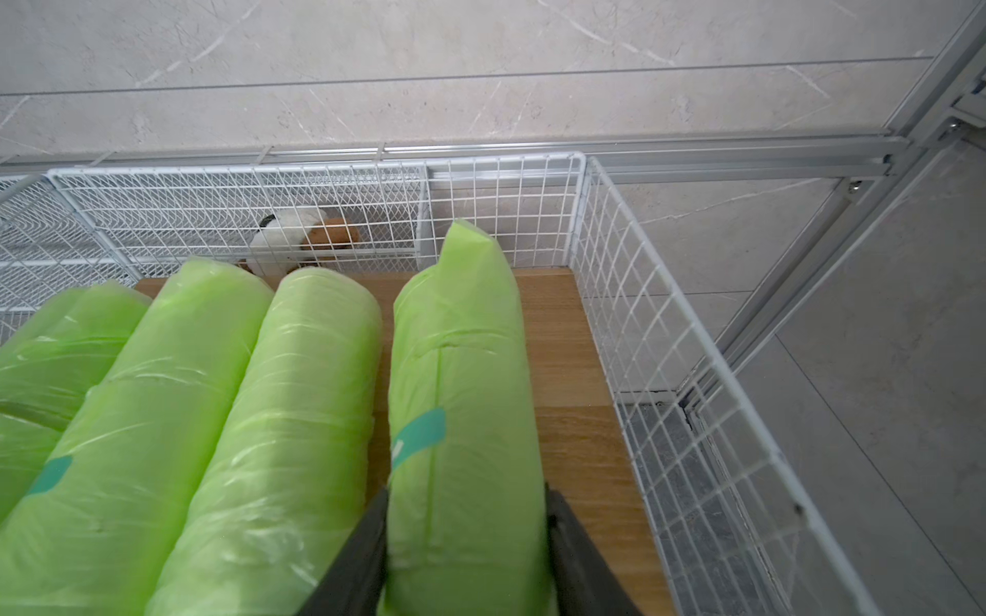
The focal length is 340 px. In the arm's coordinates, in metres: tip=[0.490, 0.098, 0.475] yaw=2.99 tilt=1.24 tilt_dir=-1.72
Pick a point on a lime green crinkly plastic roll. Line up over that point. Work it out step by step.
Lime green crinkly plastic roll: pixel (275, 509)
Going straight down, the gripper lands at: (477, 505)
Offset right in the image ~ -0.056 m
Offset up in the image ~ -0.002 m
Image right, in the arm's axes = (cos(yaw), sin(yaw)) = (cos(2.99), sin(2.99)) = (-0.989, 0.151)
Image up, in the arm's axes = (-sin(yaw), cos(yaw)) = (-0.151, -0.989)
Move = offset right * image right + offset up * image up = -0.056 * (-0.989, 0.151) + (-0.002) * (-0.151, -0.989) = (0.056, -0.006) m
Goal = tip + move = (0.490, 0.098) + (0.056, -0.006) = (0.546, 0.092) m
Length of the move = sqrt(0.056**2 + (-0.006)**2) = 0.056 m
Lined up already (within 0.02 m)? 0.056 >= 0.02, so no
